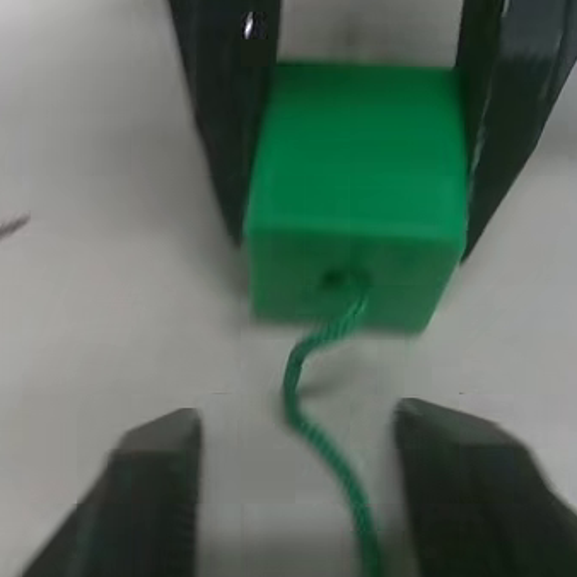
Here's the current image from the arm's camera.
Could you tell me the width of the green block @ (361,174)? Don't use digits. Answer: Three centimetres
